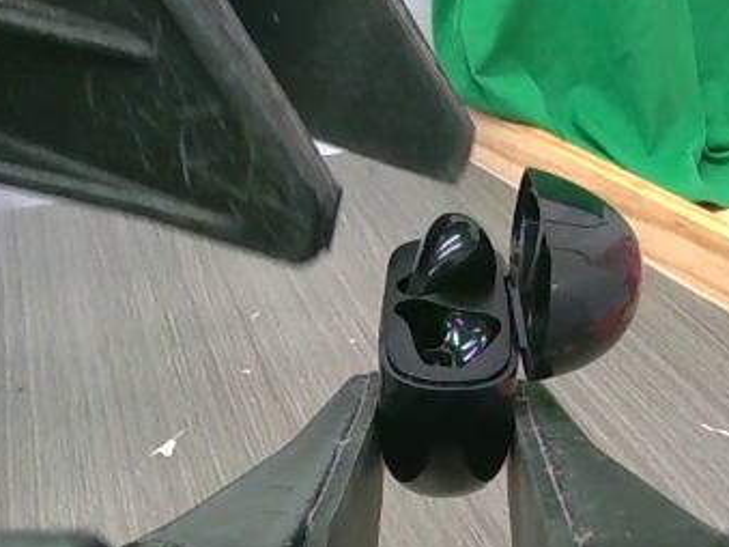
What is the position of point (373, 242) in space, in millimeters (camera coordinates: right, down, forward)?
(7, -22, 616)

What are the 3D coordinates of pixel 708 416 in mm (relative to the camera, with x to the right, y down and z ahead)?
(186, 77, 437)

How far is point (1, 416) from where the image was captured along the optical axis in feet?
1.570

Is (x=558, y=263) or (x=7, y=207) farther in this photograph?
(x=7, y=207)

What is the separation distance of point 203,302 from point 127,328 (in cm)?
4.9

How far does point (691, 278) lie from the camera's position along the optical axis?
0.537 meters

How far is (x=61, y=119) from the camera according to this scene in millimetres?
129

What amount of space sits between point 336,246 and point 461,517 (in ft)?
0.874

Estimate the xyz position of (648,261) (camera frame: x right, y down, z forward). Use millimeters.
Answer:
(196, -8, 568)

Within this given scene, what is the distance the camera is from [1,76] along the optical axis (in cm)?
12.9

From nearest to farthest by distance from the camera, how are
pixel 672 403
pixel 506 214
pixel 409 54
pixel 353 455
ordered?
pixel 353 455, pixel 409 54, pixel 672 403, pixel 506 214

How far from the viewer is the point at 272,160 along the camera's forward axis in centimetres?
12.1

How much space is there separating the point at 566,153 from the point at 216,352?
0.289 metres

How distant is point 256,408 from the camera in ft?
1.536

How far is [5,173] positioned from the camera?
0.131m

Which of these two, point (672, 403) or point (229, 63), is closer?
point (229, 63)

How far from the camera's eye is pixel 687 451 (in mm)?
416

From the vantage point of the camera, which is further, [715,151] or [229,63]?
[715,151]

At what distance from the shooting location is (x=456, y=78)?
66.9cm

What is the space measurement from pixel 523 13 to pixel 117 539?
46.6 cm

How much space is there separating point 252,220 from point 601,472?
0.199ft

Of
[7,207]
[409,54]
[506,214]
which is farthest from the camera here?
[7,207]
